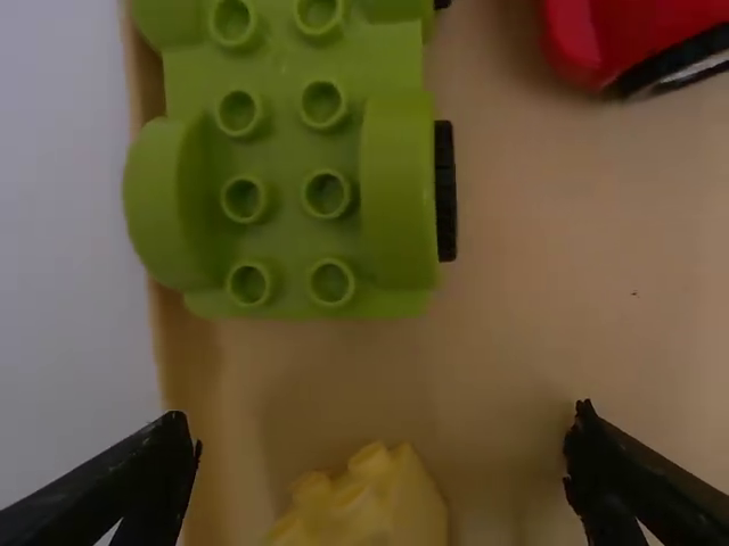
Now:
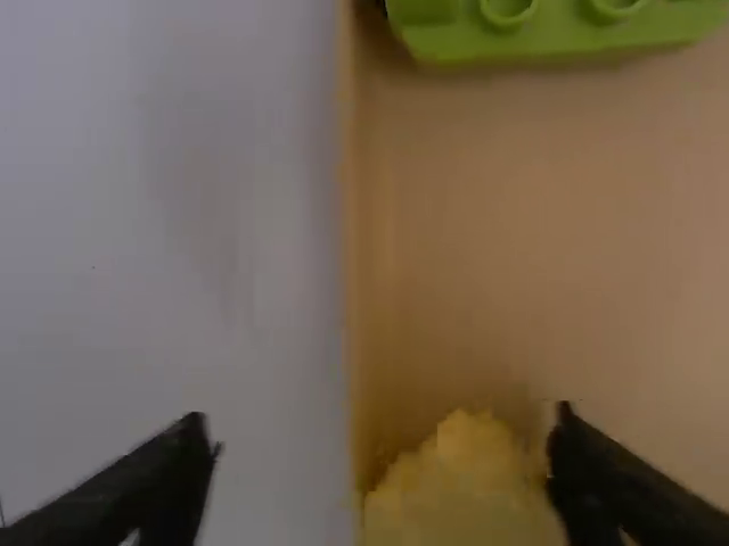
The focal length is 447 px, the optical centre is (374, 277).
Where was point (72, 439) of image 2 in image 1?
out of view
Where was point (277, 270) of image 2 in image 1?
[119, 354]
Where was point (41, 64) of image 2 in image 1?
out of view
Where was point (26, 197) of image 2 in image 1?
out of view
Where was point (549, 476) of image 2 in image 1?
on the gripper
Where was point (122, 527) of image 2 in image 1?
on the gripper
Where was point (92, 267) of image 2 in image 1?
out of view
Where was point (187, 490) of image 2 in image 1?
on the gripper
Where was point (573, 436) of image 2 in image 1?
on the gripper
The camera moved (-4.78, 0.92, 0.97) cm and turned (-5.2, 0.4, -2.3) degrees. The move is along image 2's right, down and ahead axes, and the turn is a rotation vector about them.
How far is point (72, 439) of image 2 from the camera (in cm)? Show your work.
Same point in image 1: out of view, so can't triangulate
Depth by eye ≈ 14.1 cm
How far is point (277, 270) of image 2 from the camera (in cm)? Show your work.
Same point in image 1: (119, 354)
Lens distortion: small
With the camera's turn undone = (119, 354) rotated by (5.2, -0.4, 2.3) degrees = (115, 303)
Shift in x = 115 − 277 = -162 px
Pixels from centre = 115 − 374 = -259 px
Depth = (focal length × move right − pixels from centre × move ahead) / shift = (447 × (-4.78) − (-259) × 0.97) / (-162) = (-2136.66 − (-251.23)) / (-162) = -1885.43 / (-162) = 11.6 cm
